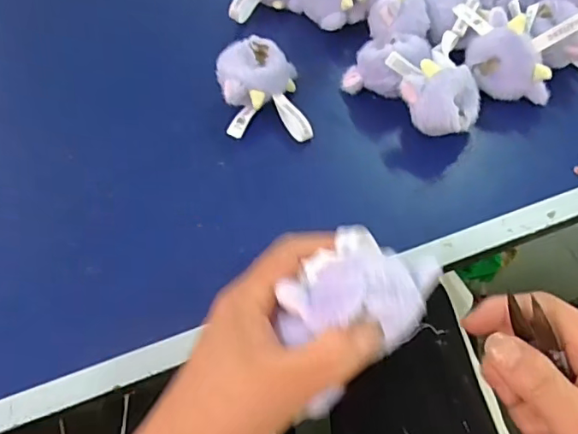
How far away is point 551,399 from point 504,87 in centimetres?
25.3

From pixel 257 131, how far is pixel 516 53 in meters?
0.20

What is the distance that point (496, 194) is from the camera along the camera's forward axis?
40.2 centimetres

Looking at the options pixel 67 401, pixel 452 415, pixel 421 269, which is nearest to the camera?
pixel 421 269

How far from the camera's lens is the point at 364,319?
0.818 feet

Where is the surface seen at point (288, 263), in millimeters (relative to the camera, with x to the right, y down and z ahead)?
(0, 24, 282)

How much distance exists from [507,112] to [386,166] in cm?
10.8

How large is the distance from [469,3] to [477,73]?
0.06 meters

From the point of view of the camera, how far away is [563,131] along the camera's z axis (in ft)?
1.40

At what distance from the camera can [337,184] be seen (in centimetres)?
41.8

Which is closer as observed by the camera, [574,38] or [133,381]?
[133,381]

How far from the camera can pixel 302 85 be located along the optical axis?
453 millimetres

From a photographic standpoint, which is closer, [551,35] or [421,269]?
[421,269]

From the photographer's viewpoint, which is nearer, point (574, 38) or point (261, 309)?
point (261, 309)

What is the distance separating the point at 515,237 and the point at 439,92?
0.378 feet

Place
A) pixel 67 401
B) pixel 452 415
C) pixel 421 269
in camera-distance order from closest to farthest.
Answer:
pixel 421 269 < pixel 67 401 < pixel 452 415

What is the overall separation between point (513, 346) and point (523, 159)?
187 mm

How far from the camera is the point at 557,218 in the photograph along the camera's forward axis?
0.38m

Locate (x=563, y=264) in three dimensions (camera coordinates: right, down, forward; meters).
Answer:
(0.475, 0.082, 0.938)

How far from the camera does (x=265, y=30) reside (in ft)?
1.62

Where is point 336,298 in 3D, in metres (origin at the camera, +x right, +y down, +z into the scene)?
(0.022, 0.038, 0.253)

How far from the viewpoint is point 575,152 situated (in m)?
0.41

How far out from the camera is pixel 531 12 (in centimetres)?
43.5
